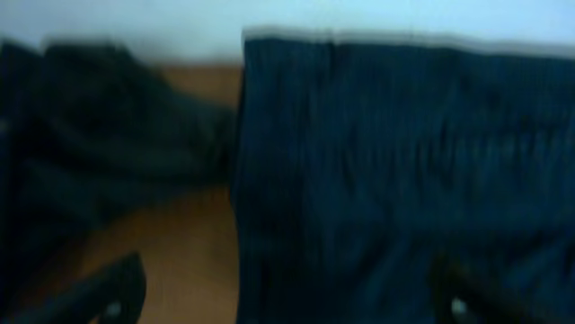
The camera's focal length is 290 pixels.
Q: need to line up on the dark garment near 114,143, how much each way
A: Left: 11.1 centimeters, up: 0.1 centimeters.
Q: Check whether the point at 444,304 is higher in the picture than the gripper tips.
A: No.
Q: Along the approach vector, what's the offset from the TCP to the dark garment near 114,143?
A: 10.1 centimeters.
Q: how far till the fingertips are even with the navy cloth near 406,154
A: 14.0 centimeters.
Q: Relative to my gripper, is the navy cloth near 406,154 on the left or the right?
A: Right.
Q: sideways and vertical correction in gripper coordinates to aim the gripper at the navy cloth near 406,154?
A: Right: 9.4 centimeters, down: 2.4 centimeters.
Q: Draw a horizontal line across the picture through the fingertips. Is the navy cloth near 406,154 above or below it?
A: Above.
